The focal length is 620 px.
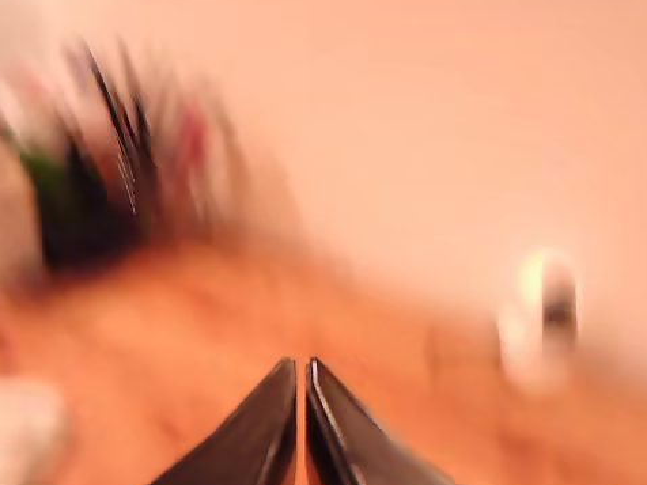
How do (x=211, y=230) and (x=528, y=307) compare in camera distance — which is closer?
(x=528, y=307)

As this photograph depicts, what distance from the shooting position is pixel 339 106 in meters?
0.846

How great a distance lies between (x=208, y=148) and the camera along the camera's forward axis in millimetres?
994

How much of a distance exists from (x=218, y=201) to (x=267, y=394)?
0.939 meters

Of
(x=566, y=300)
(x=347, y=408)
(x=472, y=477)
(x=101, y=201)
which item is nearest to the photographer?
(x=347, y=408)

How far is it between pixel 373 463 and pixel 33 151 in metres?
0.847

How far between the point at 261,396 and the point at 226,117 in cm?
88.4

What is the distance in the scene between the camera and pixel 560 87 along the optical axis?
697 mm

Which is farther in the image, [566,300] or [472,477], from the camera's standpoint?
[566,300]

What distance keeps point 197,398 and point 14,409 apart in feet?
0.591

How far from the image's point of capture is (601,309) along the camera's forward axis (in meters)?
0.770

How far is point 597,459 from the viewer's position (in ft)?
2.067

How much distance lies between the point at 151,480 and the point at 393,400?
0.873ft

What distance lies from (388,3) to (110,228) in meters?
0.501

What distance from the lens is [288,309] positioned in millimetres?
815

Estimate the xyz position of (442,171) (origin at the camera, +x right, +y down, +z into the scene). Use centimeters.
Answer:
(15.3, -9.1, 80.7)

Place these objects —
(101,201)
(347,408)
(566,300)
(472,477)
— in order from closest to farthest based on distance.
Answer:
(347,408), (472,477), (566,300), (101,201)

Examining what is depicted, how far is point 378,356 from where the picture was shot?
743 mm

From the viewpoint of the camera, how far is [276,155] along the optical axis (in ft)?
3.061

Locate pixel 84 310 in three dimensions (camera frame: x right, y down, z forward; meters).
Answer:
(-0.301, 0.086, 0.766)

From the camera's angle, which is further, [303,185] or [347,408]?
[303,185]

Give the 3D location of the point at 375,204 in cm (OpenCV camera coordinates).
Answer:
(7.4, -5.4, 87.7)

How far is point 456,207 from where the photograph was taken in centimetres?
81.6
